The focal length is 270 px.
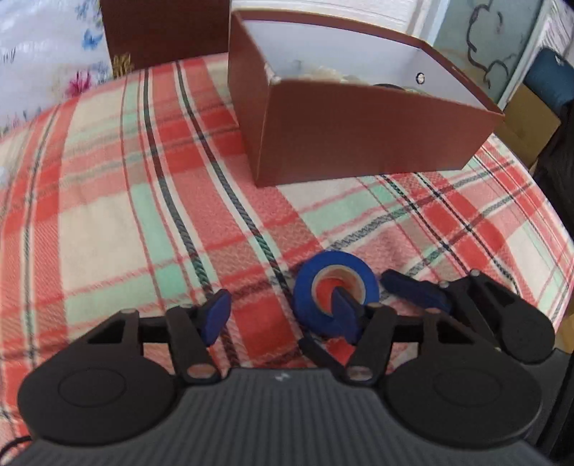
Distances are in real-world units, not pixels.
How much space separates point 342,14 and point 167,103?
0.427 metres

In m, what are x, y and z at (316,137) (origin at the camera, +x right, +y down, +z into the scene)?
(0.026, -0.068, 0.184)

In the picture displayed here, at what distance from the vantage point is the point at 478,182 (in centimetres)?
27.7

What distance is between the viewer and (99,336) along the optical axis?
0.070m

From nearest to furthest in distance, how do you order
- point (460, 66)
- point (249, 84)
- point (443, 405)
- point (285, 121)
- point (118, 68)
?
point (443, 405), point (285, 121), point (249, 84), point (118, 68), point (460, 66)

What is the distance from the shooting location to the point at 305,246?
195 millimetres

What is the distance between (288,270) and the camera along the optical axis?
18.3 centimetres

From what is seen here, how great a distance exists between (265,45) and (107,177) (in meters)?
0.228

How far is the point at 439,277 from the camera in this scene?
0.188m

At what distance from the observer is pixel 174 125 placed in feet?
0.839

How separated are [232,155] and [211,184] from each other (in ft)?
0.136

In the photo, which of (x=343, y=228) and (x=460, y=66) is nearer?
(x=343, y=228)

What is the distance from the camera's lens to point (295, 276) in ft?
0.596

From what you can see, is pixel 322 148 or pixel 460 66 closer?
pixel 322 148

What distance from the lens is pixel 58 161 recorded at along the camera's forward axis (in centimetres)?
21.3

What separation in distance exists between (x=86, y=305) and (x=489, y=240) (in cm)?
36.6

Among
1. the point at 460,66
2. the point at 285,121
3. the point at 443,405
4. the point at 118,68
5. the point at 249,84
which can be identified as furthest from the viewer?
the point at 460,66

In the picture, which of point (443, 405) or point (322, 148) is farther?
point (322, 148)

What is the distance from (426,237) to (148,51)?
459 mm

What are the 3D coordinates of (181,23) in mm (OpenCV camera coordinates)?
(-155, -327, 305)

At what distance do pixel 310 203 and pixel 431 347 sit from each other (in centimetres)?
16.6

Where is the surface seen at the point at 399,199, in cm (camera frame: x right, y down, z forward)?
(11.3, -3.1, 23.5)

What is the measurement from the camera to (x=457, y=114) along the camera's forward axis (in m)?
0.186
